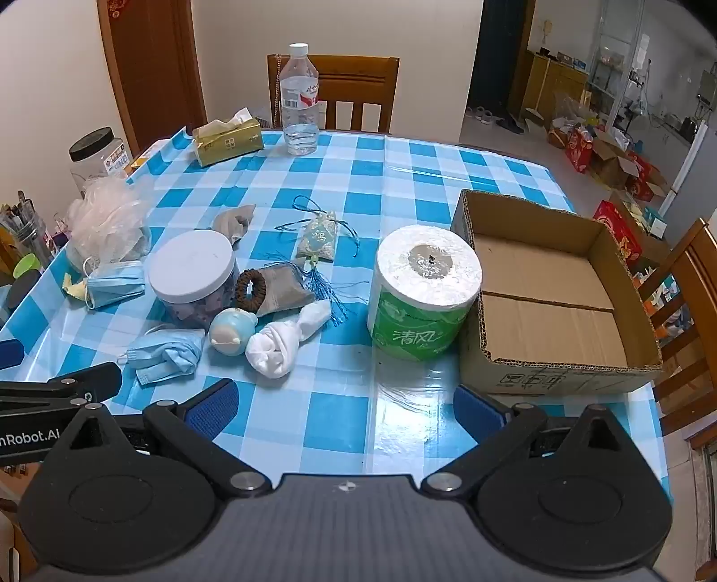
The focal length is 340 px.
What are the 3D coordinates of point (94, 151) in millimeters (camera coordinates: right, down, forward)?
(-432, -265, 398)

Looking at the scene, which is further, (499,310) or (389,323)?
(499,310)

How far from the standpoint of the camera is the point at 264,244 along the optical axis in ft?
1.42

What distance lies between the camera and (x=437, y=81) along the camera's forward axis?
1.66 metres

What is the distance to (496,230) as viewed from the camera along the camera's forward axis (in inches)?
16.97

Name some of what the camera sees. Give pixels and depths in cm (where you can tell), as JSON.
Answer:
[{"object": "toilet paper roll", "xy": [419, 309], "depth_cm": 26.5}, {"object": "water bottle", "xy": [300, 99]}]

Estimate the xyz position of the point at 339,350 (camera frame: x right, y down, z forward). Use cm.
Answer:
(-0.9, 4.4, 33.9)

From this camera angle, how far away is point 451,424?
0.29 metres

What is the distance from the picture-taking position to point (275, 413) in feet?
0.97

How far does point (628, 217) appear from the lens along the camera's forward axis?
1.27m

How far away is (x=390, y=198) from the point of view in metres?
0.51

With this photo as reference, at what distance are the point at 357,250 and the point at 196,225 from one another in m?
0.25

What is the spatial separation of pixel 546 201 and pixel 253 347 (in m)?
0.58

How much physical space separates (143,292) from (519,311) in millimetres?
471

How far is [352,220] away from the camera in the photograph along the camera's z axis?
0.47 metres

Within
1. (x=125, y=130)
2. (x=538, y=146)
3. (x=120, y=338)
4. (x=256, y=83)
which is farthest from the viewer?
(x=538, y=146)

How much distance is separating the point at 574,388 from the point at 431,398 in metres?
0.16

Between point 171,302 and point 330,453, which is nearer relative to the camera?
point 330,453
